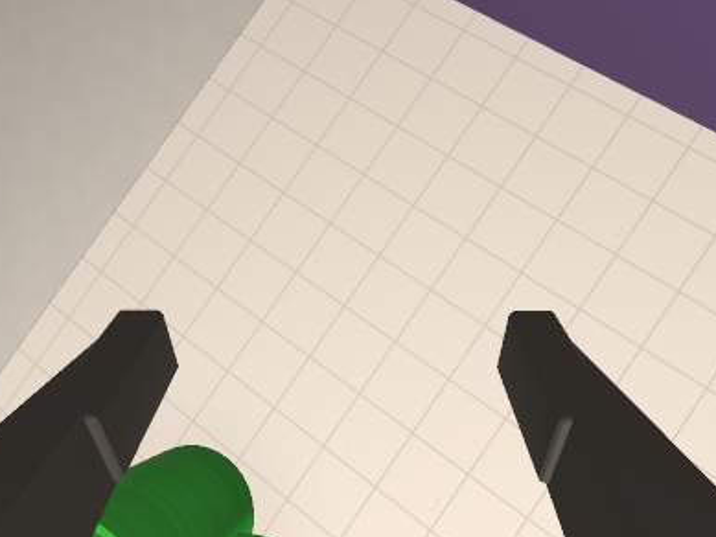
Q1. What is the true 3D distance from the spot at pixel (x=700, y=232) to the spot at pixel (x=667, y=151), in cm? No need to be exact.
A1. about 5 cm

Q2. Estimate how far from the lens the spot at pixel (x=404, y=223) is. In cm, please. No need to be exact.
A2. about 25 cm

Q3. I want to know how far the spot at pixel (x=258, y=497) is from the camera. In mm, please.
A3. about 237 mm

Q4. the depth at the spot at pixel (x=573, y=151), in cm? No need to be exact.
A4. about 24 cm

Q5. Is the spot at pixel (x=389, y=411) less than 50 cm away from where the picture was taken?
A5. yes

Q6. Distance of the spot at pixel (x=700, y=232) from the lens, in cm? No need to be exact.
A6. about 23 cm

